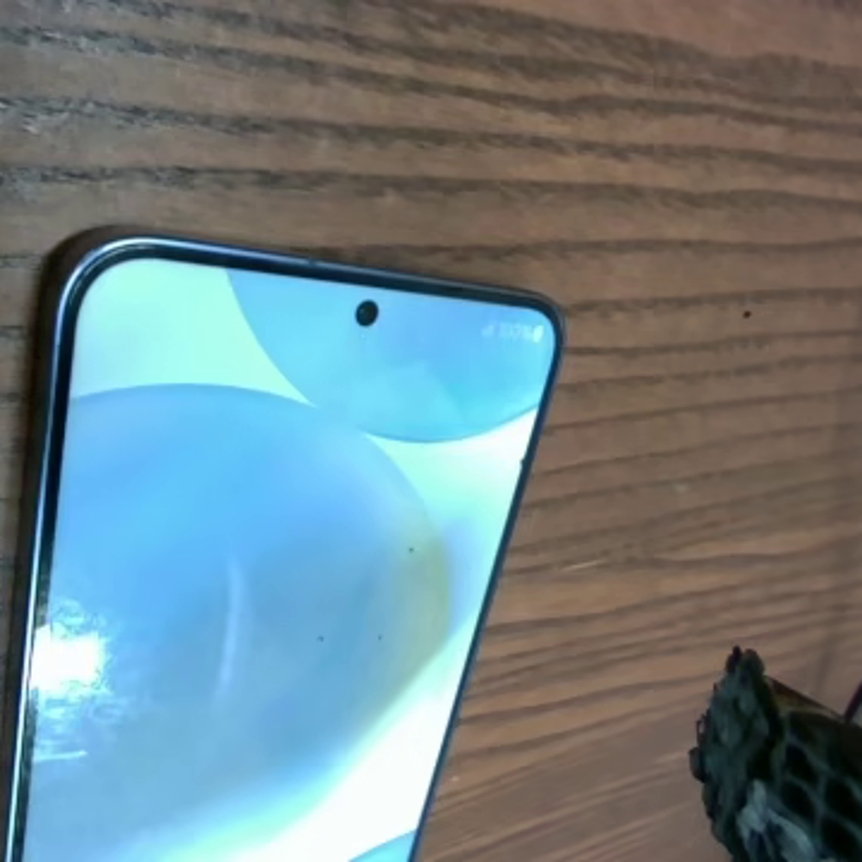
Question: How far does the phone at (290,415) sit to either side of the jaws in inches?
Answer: Left 0.3 in.

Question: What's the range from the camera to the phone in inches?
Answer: Approx. 4.0 in.

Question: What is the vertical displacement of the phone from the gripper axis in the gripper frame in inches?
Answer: Up 1.2 in.

